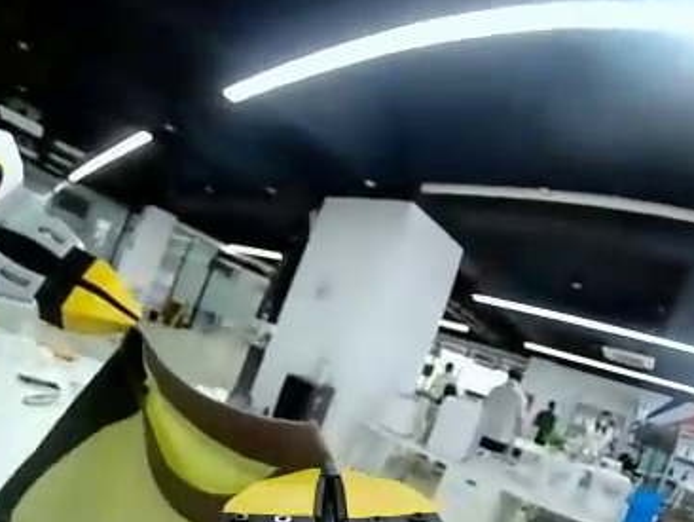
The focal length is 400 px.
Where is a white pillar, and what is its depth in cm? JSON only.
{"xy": [374, 276], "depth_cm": 327.2}
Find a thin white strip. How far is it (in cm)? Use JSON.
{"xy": [649, 380], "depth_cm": 516.6}
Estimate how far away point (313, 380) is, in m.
3.195
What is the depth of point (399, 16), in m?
1.665
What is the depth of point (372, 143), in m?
2.919
